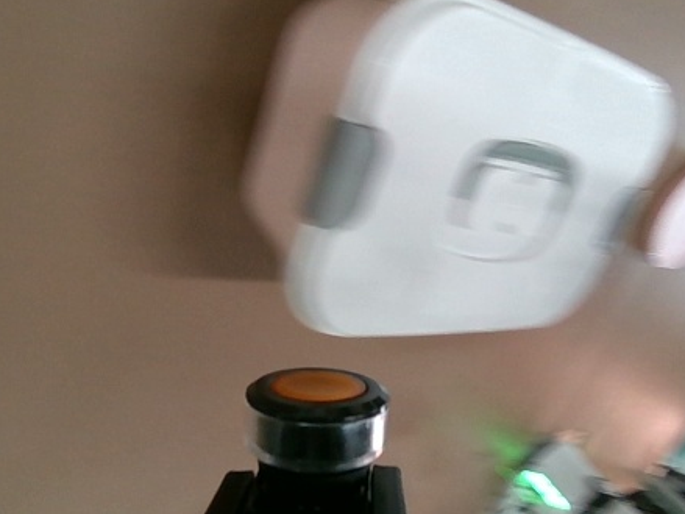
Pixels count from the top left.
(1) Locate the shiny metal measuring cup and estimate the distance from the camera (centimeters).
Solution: No shiny metal measuring cup in view, so I can't say.
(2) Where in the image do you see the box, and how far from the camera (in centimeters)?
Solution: (470, 205), 42.7 cm
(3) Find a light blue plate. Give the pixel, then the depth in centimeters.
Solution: The camera can't see the light blue plate from here.
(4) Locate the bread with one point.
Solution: I can't see the bread here.
